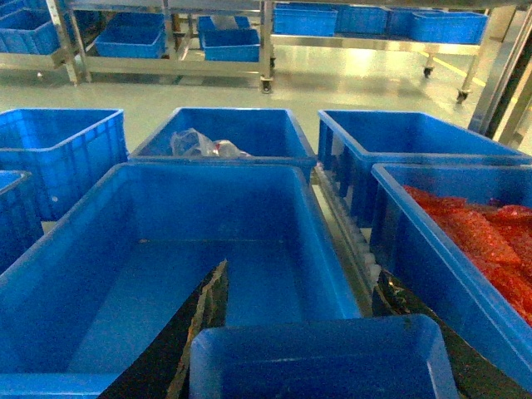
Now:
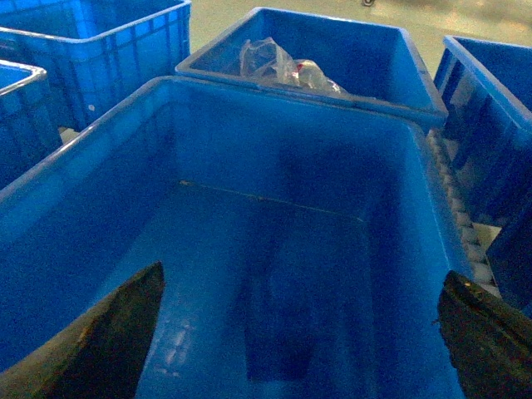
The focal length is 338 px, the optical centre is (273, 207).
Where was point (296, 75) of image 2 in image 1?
[216, 151]
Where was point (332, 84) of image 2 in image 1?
[245, 154]
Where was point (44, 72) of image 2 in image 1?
[29, 174]
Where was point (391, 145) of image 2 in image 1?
[286, 184]
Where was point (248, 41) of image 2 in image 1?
[175, 132]
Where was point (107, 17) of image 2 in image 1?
[50, 130]
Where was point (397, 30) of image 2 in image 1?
[284, 110]
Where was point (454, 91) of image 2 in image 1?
[331, 146]
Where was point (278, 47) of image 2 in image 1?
[199, 134]
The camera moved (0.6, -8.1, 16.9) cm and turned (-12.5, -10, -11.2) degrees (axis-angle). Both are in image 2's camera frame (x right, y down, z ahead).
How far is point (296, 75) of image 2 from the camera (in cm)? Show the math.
In image 1: (216, 151)
Lens distortion: small
Corrected for the turn = (216, 151) rotated by (12.5, 10, 11.2) degrees = (294, 68)
Shift in y = 68 − 75 = -7 px, too small to triangulate
Depth by eye ≈ 65.1 cm
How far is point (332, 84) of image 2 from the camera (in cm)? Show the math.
In image 1: (245, 154)
Lens distortion: small
Corrected for the turn = (245, 154) rotated by (12.5, 10, 11.2) degrees = (323, 76)
Shift in x = 323 − 332 = -9 px, too small to triangulate
Depth by eye ≈ 70.0 cm
